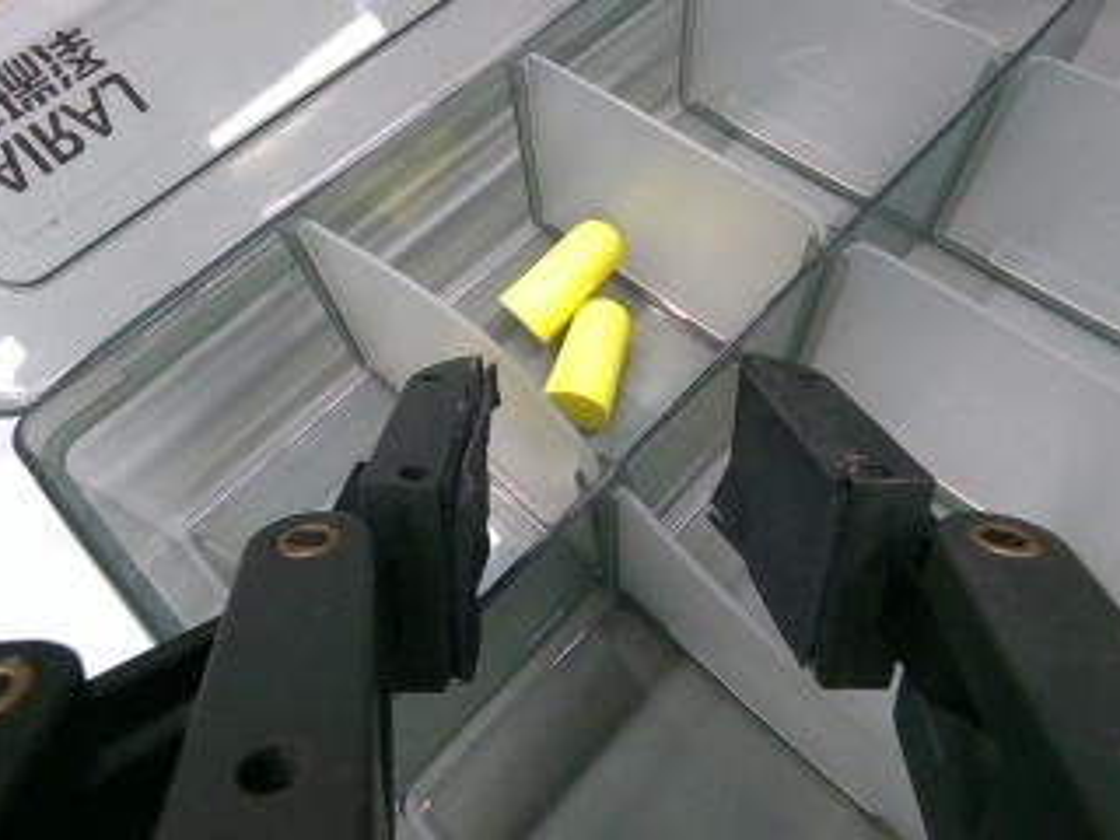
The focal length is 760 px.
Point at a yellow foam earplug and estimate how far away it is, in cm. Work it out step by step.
Location: (572, 271)
Endpoints: (522, 322), (613, 231)
Size in the image = √((613 - 522)² + (322 - 231)²) = 129 px
True size ≈ 2.5 cm
Depth = focal length × true size / size in the image = 760 × 2.5 / 129 = 14.7 cm
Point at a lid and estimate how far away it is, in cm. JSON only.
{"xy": [68, 141], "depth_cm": 19.3}
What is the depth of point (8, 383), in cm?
15.9
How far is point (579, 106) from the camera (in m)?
0.13
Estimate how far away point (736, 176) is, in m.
0.11
